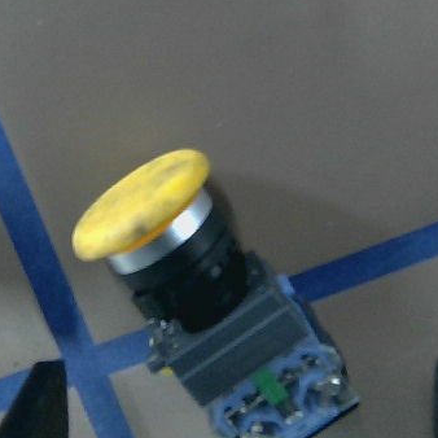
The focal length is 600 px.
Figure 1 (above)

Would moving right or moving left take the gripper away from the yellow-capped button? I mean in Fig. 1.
right
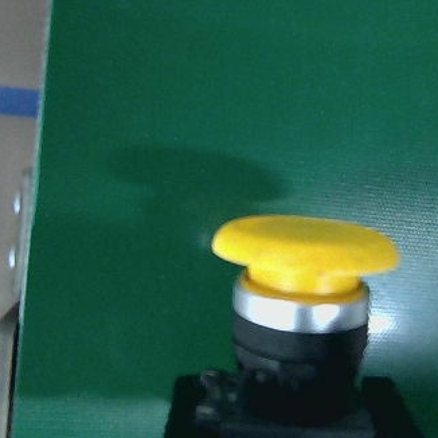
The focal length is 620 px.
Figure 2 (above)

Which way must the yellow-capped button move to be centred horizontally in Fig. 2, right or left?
left
